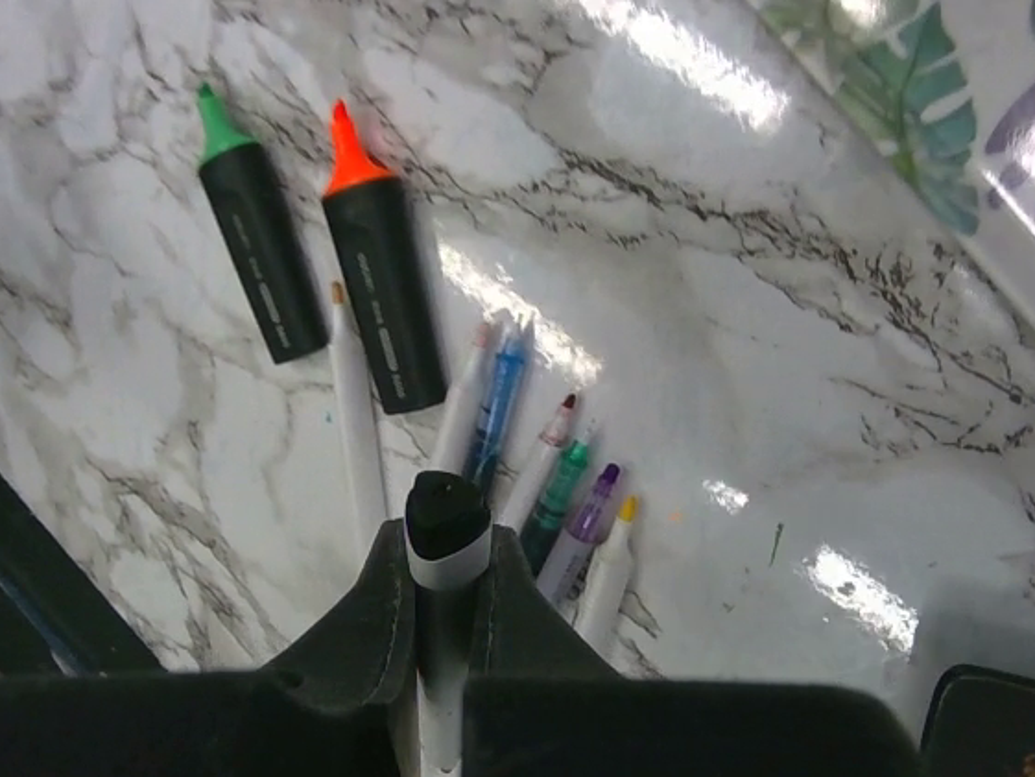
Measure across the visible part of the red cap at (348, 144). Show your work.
Physical span ≈ 2.7 cm
Edges: (336, 103), (359, 183)
Span in pixels = √((359 - 336)² + (183 - 103)²) = 83 px
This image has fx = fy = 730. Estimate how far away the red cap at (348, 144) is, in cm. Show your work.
Depth = focal length · physical span / span in pixels = 730 · 2.7 / 83 = 23.7 cm
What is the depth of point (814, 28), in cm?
16.1
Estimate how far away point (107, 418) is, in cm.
33.1
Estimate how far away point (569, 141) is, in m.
0.205
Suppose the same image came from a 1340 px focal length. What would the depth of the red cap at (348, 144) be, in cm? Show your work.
Depth = focal length · physical span / span in pixels = 1340 · 2.7 / 83 = 43.6 cm
